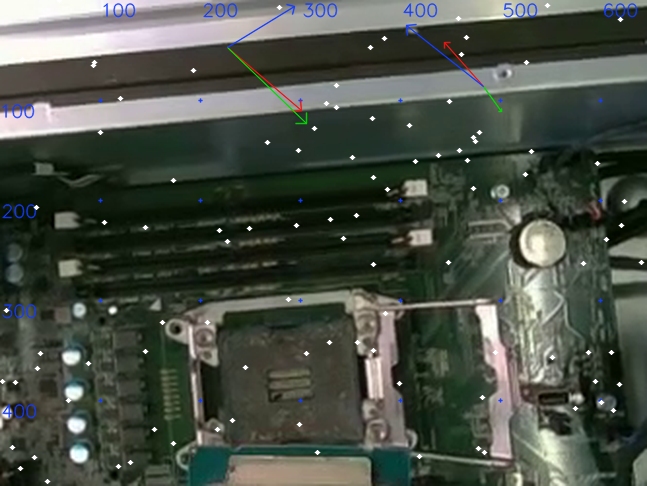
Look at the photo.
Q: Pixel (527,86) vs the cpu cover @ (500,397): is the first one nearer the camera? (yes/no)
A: yes
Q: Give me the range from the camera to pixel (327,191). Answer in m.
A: 0.338
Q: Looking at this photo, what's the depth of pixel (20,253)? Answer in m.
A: 0.322
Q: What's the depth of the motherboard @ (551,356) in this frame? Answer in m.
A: 0.342
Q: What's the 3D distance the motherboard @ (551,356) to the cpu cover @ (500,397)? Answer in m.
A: 0.028
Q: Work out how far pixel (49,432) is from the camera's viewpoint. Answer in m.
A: 0.323
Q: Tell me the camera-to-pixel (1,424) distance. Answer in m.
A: 0.320
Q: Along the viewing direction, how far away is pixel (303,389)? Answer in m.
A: 0.331
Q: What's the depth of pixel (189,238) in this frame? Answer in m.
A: 0.333
